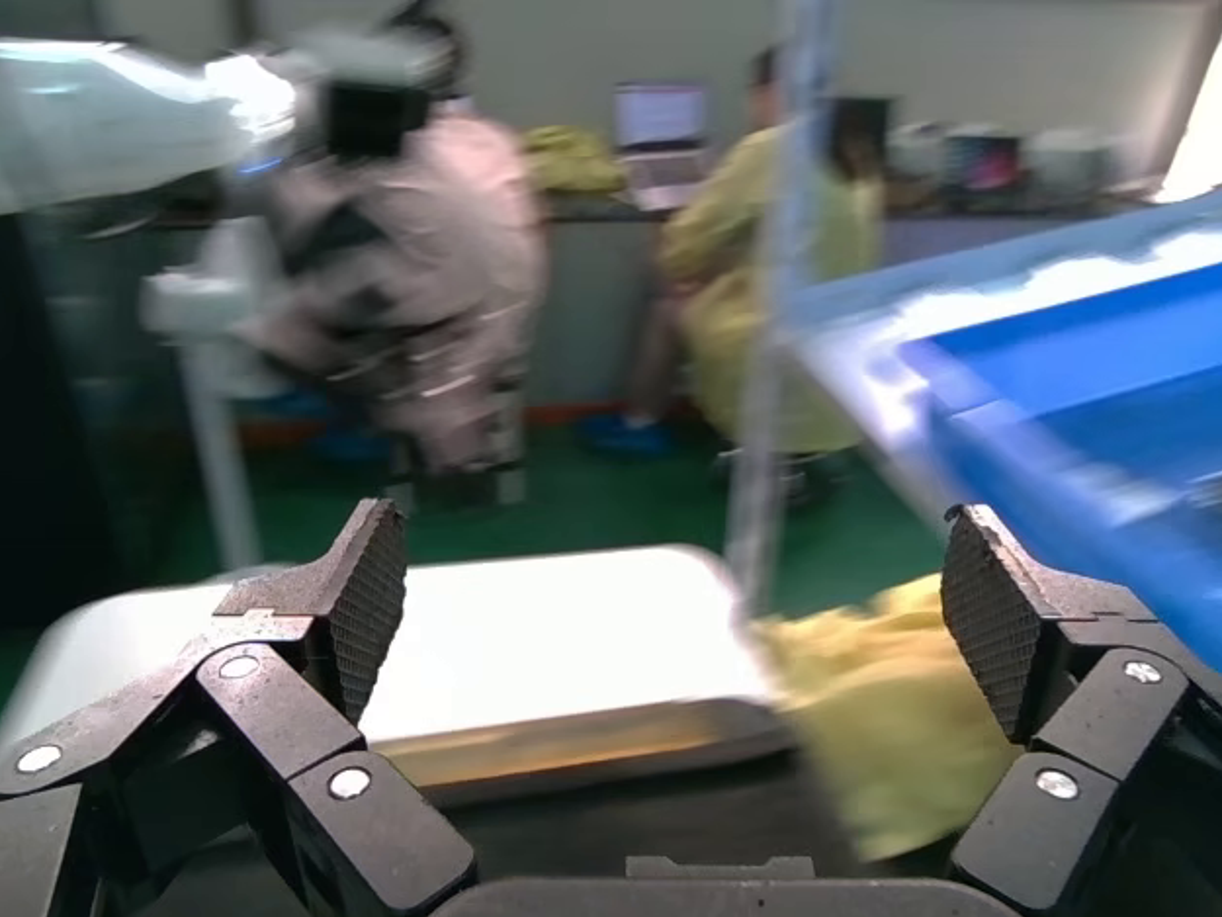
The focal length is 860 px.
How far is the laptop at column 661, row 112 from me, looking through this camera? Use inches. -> Looks like 102 inches.
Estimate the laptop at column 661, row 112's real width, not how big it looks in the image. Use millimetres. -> About 278 millimetres, judging by the image.
